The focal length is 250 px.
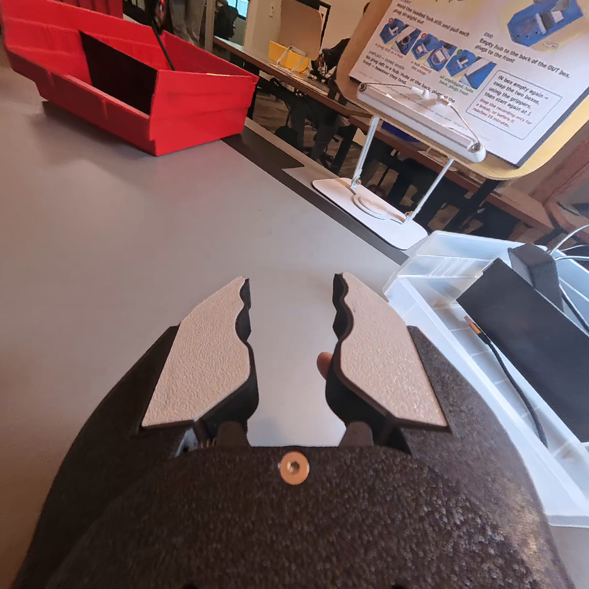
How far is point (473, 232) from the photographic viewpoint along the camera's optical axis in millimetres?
1573

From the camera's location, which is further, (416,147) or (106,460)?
(416,147)

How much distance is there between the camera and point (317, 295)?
271 millimetres

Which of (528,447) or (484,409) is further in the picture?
(528,447)

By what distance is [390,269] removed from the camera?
0.365 metres

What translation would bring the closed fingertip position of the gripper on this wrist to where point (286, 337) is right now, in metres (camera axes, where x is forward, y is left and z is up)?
(0.075, 0.007, -0.047)

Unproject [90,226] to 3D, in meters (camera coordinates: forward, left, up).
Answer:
(0.229, 0.189, 0.063)

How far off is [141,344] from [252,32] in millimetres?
5707

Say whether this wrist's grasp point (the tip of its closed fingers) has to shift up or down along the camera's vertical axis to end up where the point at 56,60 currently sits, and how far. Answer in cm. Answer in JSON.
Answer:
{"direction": "up", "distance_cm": 31.6}

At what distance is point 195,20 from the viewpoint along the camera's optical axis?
2915 millimetres

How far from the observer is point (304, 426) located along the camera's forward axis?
0.174 meters

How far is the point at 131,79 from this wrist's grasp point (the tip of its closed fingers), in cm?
45.8

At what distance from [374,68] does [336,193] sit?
187mm

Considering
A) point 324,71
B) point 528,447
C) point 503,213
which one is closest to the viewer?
point 528,447

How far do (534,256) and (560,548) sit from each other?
248 millimetres

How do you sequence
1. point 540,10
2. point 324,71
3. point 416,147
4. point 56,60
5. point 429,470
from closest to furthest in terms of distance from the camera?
point 429,470 → point 540,10 → point 56,60 → point 416,147 → point 324,71

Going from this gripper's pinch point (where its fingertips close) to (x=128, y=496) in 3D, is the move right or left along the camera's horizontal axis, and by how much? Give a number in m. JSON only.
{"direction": "left", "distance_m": 0.030}

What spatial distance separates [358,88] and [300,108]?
1604 millimetres

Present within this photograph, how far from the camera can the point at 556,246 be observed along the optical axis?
350 mm

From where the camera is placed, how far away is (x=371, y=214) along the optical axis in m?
0.468

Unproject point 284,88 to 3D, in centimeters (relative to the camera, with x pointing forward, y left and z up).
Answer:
(172.1, 7.2, 143.5)

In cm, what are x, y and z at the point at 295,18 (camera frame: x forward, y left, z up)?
(159.4, -0.9, 178.2)

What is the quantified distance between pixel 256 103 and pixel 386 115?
450.3 centimetres

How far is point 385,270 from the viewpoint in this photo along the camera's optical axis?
0.358m

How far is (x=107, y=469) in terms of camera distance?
0.053m

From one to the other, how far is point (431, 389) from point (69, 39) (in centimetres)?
59.5

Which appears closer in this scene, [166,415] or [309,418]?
[166,415]
